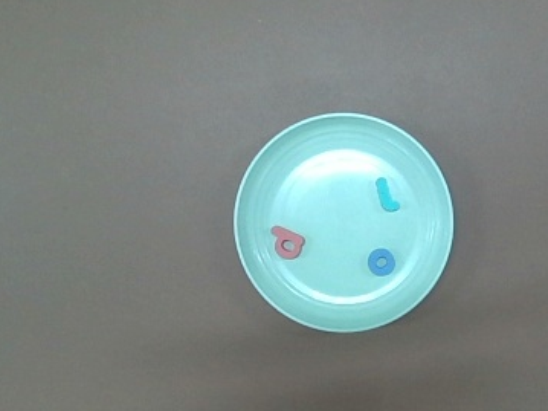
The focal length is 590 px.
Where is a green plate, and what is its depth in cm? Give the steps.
Pixel: (344, 214)
Endpoints: (235, 222), (452, 222)
Size in pixels = 452 − 235 = 217 px
Actual size ≈ 19.5 cm
Distance = focal length × actual size / size in pixels = 590 × 19.5 / 217 = 53.0 cm
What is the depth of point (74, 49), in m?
0.532
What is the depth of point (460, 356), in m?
0.574
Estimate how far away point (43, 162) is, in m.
0.546
